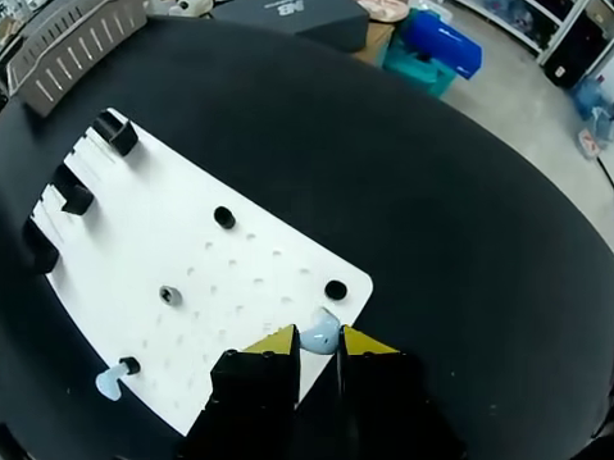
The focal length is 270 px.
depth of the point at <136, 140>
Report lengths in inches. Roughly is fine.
7 in.

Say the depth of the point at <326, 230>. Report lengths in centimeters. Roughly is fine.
18 cm.

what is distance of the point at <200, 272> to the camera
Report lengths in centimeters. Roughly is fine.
16 cm.

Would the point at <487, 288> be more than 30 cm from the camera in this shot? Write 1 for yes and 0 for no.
0

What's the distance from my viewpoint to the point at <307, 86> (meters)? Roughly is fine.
0.21 m.

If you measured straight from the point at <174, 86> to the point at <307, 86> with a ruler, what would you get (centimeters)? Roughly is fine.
13 cm.

